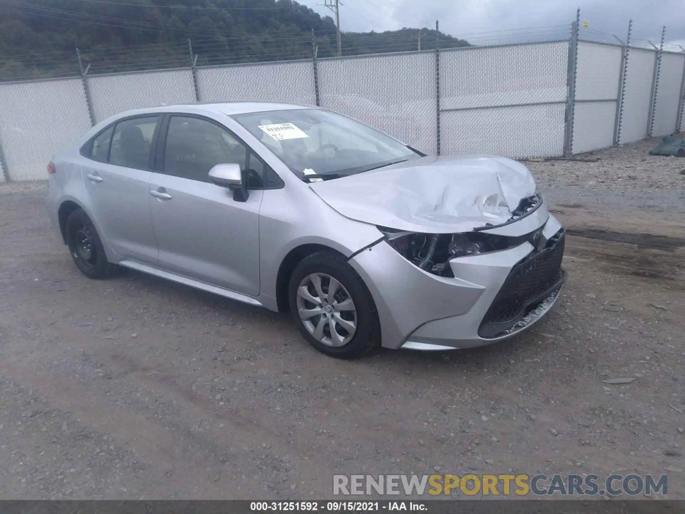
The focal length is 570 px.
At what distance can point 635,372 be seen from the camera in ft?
11.3

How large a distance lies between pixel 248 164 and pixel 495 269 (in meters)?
1.88

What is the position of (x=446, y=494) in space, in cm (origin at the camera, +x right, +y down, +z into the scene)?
(47, 108, 261)

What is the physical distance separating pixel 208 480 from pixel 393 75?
1150 centimetres

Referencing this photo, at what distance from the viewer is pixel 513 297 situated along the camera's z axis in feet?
11.2

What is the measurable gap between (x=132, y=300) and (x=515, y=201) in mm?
3394

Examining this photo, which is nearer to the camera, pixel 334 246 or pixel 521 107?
pixel 334 246

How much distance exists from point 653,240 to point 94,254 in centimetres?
561

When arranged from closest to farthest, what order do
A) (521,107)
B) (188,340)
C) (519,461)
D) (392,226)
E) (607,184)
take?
(519,461), (392,226), (188,340), (607,184), (521,107)

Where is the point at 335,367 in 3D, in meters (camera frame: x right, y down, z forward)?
(-0.04, 0.71, 3.70)

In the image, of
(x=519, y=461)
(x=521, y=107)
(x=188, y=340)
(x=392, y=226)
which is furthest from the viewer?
(x=521, y=107)

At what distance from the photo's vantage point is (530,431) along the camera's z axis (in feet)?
9.77

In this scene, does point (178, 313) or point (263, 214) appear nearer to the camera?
point (263, 214)

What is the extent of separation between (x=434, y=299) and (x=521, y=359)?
2.73ft

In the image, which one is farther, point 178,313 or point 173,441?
point 178,313

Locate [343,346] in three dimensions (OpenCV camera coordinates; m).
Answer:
(0.01, 0.57, 3.68)

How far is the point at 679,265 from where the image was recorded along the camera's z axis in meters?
5.10

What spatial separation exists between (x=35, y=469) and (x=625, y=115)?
15.8 metres

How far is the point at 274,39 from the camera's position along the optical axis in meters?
15.6

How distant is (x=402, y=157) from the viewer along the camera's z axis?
15.4ft

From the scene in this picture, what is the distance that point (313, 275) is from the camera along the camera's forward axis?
12.1ft

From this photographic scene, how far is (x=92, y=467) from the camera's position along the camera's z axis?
2875 millimetres

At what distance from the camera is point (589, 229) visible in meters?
6.45
